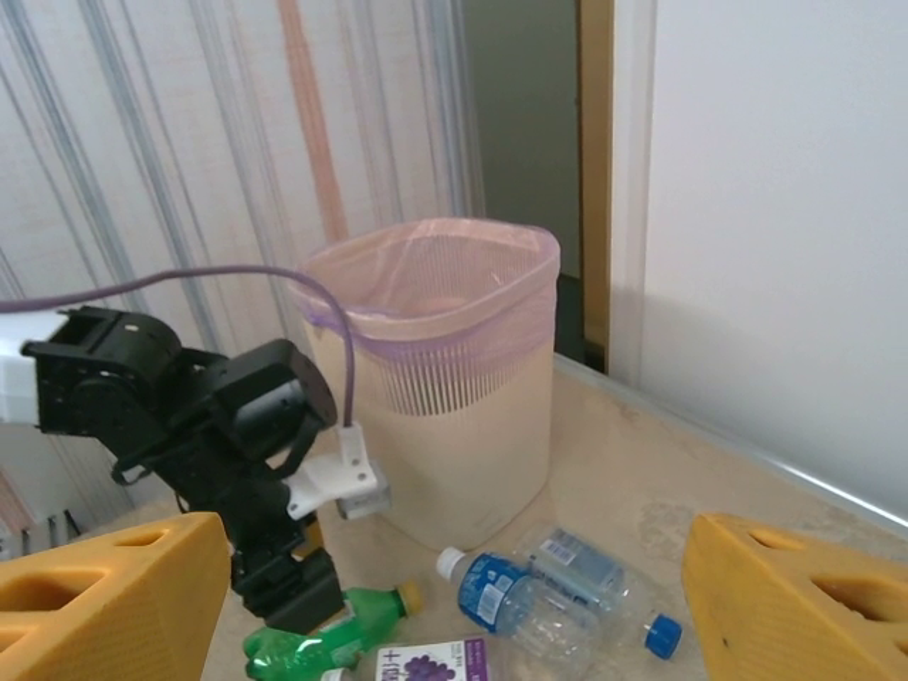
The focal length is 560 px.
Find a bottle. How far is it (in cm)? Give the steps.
Position in the image: (500, 596)
Edges: (440, 555), (591, 656)
Span in pixels = √((591 - 440)² + (656 - 555)²) = 182 px
Physical span ≈ 16.2 cm
Depth = focal length · physical span / span in pixels = 560 · 16.2 / 182 = 49.8 cm
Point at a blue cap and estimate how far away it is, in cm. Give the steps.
Position in the image: (663, 637)
Edges: (654, 654), (672, 619)
Span in pixels = √((672 - 654)² + (654 - 619)²) = 39 px
Physical span ≈ 3.3 cm
Depth = focal length · physical span / span in pixels = 560 · 3.3 / 39 = 47.4 cm
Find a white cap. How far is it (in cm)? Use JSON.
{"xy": [449, 559], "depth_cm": 55.0}
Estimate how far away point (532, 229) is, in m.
0.616
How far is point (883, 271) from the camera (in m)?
0.575
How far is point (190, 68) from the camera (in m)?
0.685
